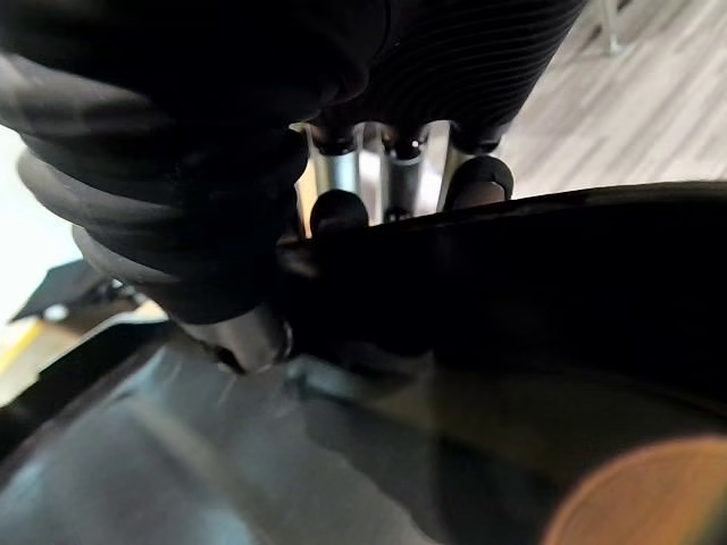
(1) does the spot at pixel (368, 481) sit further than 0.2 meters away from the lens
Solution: no
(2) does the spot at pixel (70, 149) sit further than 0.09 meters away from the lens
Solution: no
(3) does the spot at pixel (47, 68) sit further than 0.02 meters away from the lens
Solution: yes
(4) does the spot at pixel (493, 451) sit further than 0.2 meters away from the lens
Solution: no
